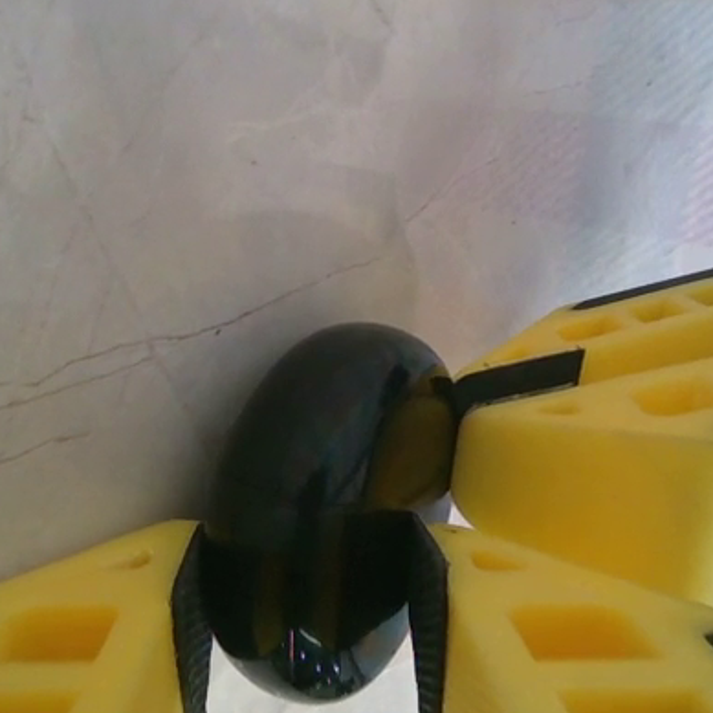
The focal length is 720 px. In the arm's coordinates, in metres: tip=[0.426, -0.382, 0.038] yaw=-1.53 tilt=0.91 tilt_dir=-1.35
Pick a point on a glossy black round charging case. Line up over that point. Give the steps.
Glossy black round charging case: at (327, 433)
Spot straight below the gripper: (312, 560)
Gap right in the picture ≈ 0.002 m
Gap up in the picture ≈ 0.019 m
Picture right, in the arm's axes = (cos(yaw), sin(yaw)) = (cos(-1.53), sin(-1.53)) = (0.041, -0.999)
Picture up, in the arm's axes = (-sin(yaw), cos(yaw)) = (0.999, 0.041)
Move = gap right * picture right + gap up * picture up = 0.002 * (0.041, -0.999) + 0.019 * (0.999, 0.041) = (0.019, -0.001) m
Goal = tip + move = (0.426, -0.382) + (0.019, -0.001) = (0.445, -0.383) m
Distance to move = sqrt(0.019^2 + (-0.001)^2) = 0.019 m
Lined up already (within 0.02 m)? 0.019 < 0.02, so yes
